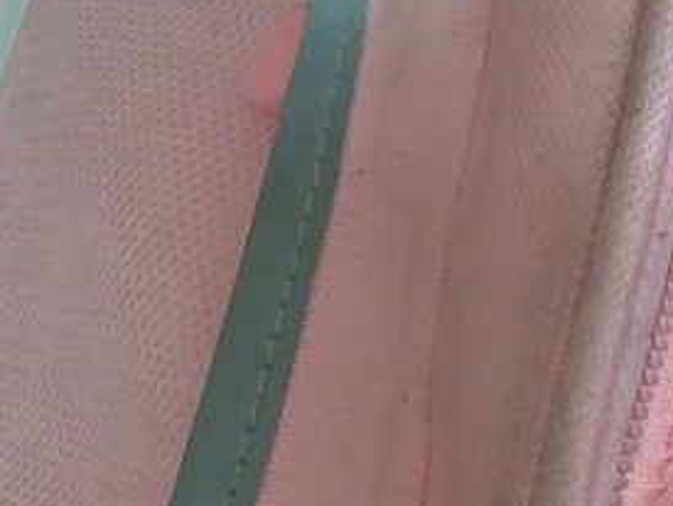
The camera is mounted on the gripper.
Taking depth into account, what's the distance between the point at (313,499) and the point at (607,136)?
1) 5.2 cm
2) 1.2 cm
3) 2.5 cm
4) 10.8 cm
=> 1
Tell me the distance from the viewpoint to the point at (62,453).
1) 8.4 cm
2) 12.8 cm
=> 2
what's the gap in depth from the point at (526,330) to the point at (313,499)
1) 1.0 cm
2) 2.0 cm
=> 2
